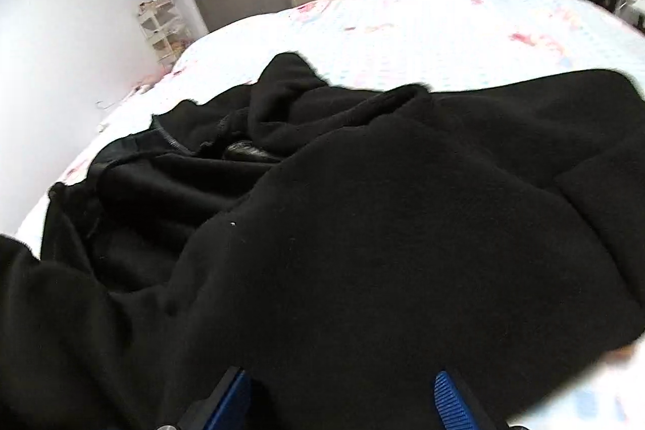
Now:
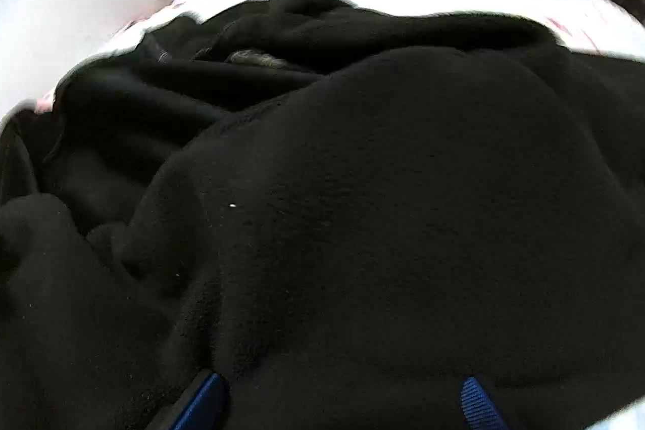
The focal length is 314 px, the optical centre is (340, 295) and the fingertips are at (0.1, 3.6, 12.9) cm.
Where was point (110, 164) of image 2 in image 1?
[147, 239]
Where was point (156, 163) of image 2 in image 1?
[181, 241]
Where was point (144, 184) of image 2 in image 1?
[171, 253]
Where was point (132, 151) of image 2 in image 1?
[162, 231]
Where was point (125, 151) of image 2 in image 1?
[157, 232]
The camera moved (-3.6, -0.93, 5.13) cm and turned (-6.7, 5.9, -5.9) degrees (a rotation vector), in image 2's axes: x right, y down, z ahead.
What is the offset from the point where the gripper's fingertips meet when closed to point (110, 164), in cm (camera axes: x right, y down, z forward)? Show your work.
In image 1: (147, 239)
Lens distortion: too large to triangulate
Depth ≈ 11.9 cm
Right of the camera ≈ -11.9 cm
Down from the camera ≈ -6.8 cm
Offset = (right, down, depth) − fingertips = (-11.9, -6.8, 11.9) − (0.1, 3.6, 12.9) = (-12.0, -10.4, -1.0) cm
Between the fingers? no
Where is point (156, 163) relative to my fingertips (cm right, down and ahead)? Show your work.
In image 1: (181, 241)
Lens distortion: too large to triangulate
Depth ≈ 12.3 cm
Right of the camera ≈ -8.9 cm
Down from the camera ≈ -6.4 cm
Offset = (right, down, depth) − fingertips = (-8.9, -6.4, 12.3) − (0.1, 3.6, 12.9) = (-9.0, -10.0, -0.6) cm
Between the fingers? no
